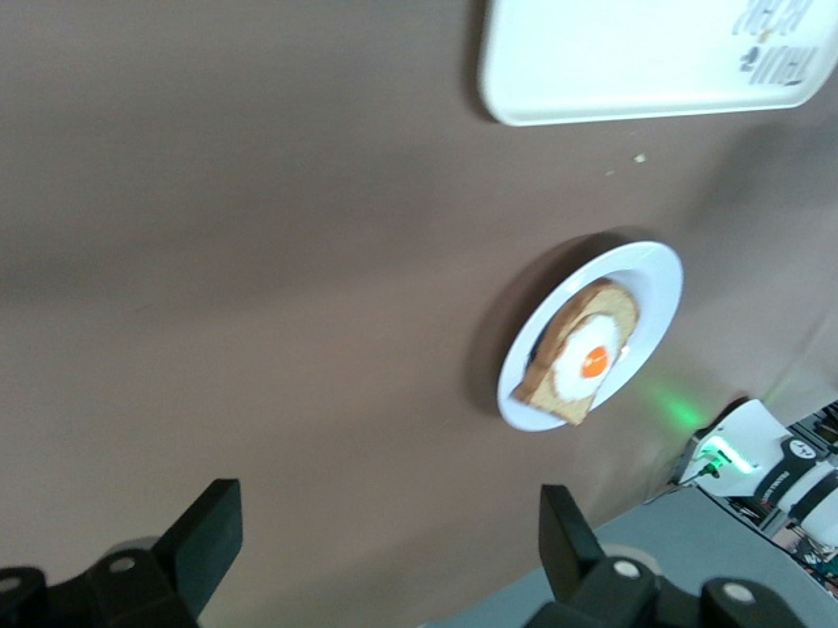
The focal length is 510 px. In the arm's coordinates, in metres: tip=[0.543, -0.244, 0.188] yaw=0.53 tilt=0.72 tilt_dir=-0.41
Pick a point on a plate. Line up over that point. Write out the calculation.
Plate: pixel (654, 270)
Spot straight below the gripper: (253, 252)
Offset right in the picture ≈ 0.337 m
Offset up in the picture ≈ -0.101 m
Picture right, in the arm's axes = (cos(yaw), sin(yaw)) = (cos(0.53), sin(0.53)) = (0.863, 0.506)
Picture up, in the arm's axes = (-sin(yaw), cos(yaw)) = (-0.506, 0.863)
Move = offset right · picture right + offset up · picture up = 0.337 · (0.863, 0.506) + (-0.101) · (-0.506, 0.863) = (0.342, 0.083) m
Goal = tip + move = (0.543, -0.244) + (0.342, 0.083) = (0.885, -0.161) m
Distance to move = √(0.342² + 0.083²) = 0.352 m
Lined up to begin with (within 0.02 m)? 0.352 ≥ 0.02, so no
